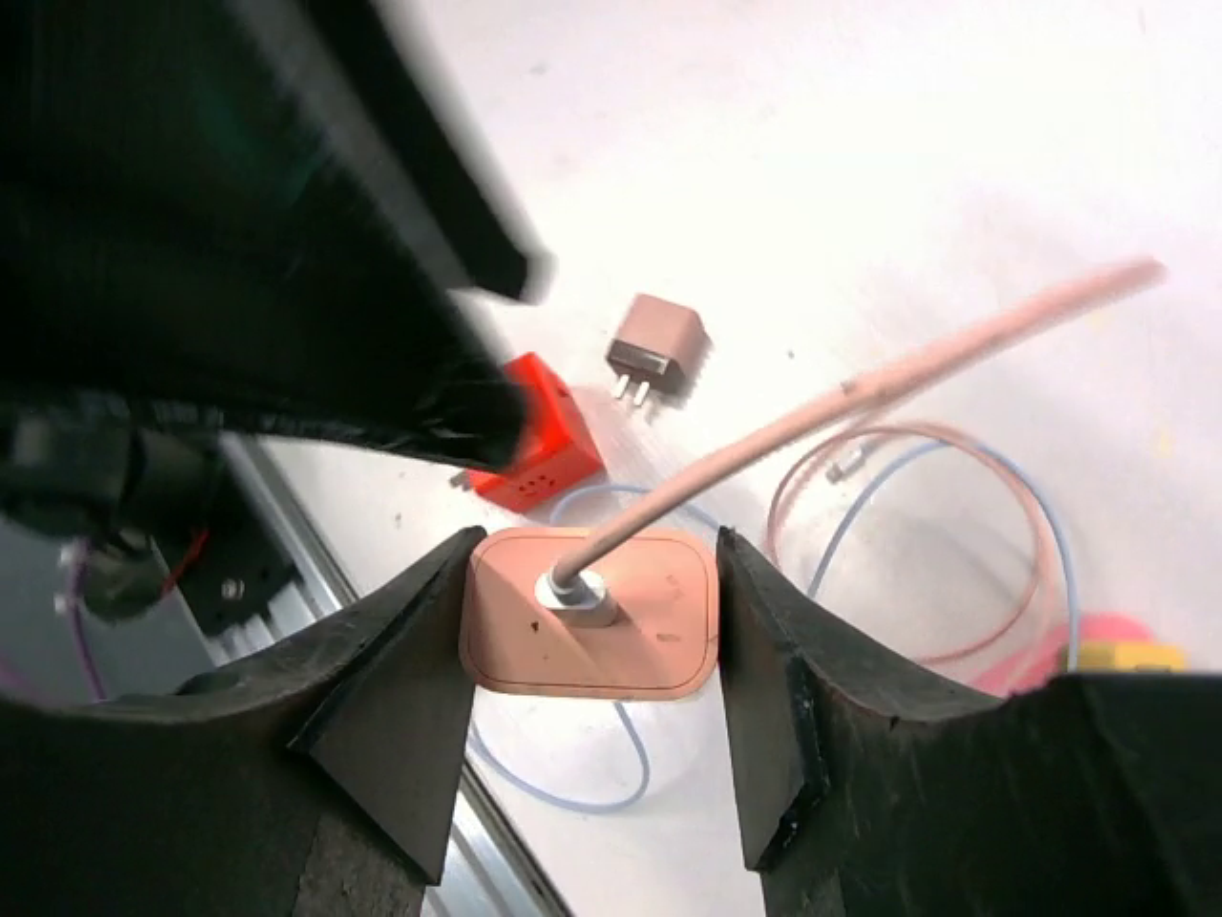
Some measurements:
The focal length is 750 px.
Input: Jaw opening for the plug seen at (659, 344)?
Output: 0.051 m
